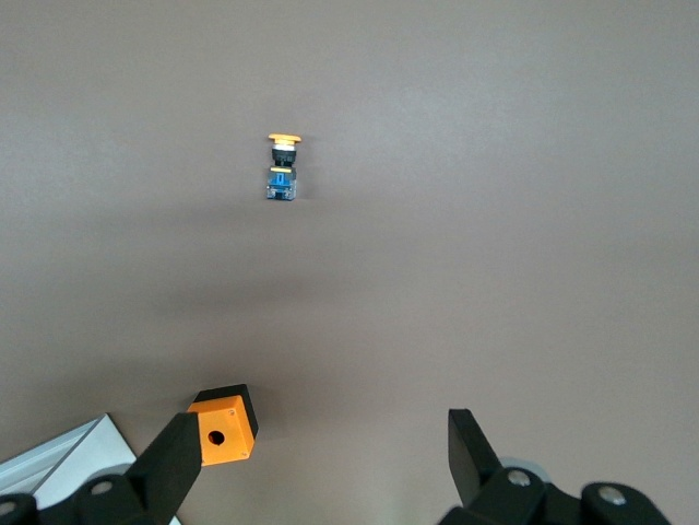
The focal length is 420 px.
- From the camera, how far is the point at (87, 417)? Give it in centimeters. Answer in JSON.
- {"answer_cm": 62}
- From the camera, how far is the button at (285, 164)? Give it in centimeters. Answer in JSON.
- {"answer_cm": 51}
- From the camera, how far is the cube at (224, 428)? Give it in centimeters. Answer in JSON.
- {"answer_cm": 55}
- From the camera, how far is the point at (83, 509)? Give it in centimeters. Answer in JSON.
- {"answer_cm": 10}
